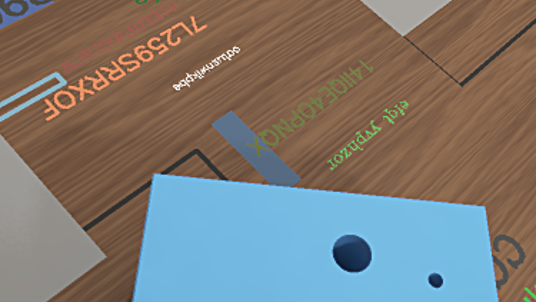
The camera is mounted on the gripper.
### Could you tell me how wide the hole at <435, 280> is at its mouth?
0.4 cm.

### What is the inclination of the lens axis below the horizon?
59°.

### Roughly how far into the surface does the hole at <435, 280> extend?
0.5 cm.

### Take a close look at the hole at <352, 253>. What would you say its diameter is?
1.2 cm.

